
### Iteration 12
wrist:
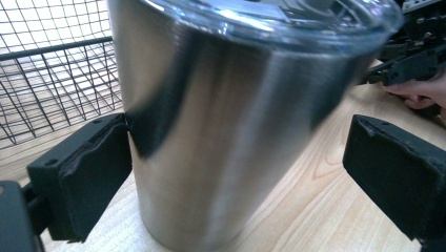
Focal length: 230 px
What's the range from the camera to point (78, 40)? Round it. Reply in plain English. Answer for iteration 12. Somewhere near 12 inches.

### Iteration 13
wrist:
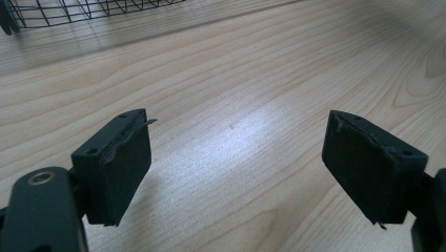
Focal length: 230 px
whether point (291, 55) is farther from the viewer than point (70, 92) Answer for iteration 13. Yes.
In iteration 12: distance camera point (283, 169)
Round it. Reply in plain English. I'd say 4 inches.
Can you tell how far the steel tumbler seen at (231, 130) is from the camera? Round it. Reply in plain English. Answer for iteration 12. The camera is 3 inches from the steel tumbler seen at (231, 130).
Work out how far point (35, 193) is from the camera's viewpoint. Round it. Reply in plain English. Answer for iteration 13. Depth: 2 inches.
